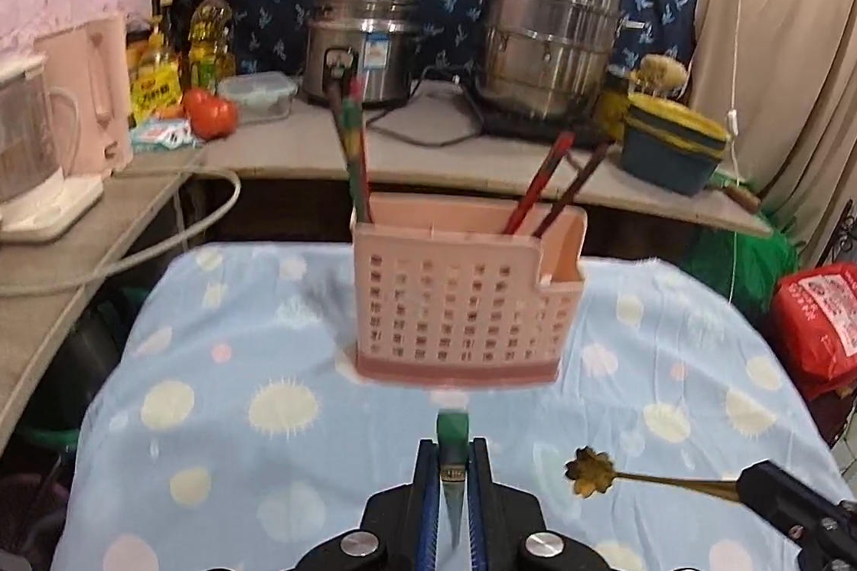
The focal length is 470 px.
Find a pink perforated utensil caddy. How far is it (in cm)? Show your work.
Location: (457, 305)
Endpoints: (355, 286), (580, 298)
Size in pixels = √((580 - 355)² + (298 - 286)²) = 225 px
True size ≈ 17.9 cm
Distance from the camera = focal length · true size / size in pixels = 470 · 17.9 / 225 = 37.4 cm
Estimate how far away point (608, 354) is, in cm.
46.7
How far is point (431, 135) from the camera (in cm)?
82.5
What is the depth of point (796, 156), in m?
1.051
